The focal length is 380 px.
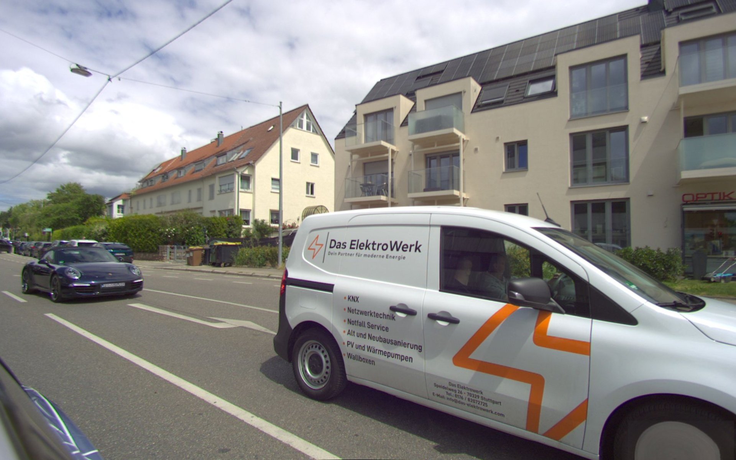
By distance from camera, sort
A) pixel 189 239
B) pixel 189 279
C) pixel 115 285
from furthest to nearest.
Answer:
pixel 189 239, pixel 189 279, pixel 115 285

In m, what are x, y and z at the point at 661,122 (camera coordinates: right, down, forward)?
(11.05, -3.81, 14.12)

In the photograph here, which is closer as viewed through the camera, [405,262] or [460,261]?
[405,262]

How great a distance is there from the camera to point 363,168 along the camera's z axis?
71.7 ft

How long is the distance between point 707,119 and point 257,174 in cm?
2843

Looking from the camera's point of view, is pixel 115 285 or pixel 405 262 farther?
pixel 115 285

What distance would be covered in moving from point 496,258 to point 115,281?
990cm

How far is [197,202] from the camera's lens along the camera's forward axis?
3992cm

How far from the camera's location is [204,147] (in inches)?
2019

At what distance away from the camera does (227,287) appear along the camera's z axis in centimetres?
1238

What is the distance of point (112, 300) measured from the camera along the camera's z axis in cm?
928

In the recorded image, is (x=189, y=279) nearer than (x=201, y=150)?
Yes

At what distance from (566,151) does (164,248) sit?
24.7 metres

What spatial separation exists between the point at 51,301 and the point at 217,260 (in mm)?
11770

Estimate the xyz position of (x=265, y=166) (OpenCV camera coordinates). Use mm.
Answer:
(-8426, -5215, 33091)

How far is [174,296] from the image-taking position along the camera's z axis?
10101 mm

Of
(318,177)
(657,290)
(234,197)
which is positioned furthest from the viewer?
(318,177)

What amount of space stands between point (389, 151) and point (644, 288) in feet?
56.7

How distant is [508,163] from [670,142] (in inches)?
227

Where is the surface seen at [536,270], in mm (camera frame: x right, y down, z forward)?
(1127, 263, 2482)

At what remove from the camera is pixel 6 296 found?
9.78 metres

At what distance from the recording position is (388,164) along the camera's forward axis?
21.0 m

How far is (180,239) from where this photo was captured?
90.3 ft
